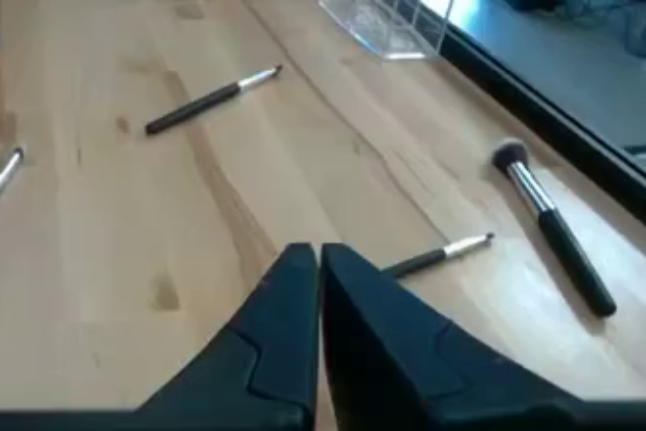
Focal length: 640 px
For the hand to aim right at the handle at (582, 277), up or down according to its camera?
down
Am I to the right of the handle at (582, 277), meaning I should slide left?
no
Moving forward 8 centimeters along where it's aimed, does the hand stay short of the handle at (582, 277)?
yes
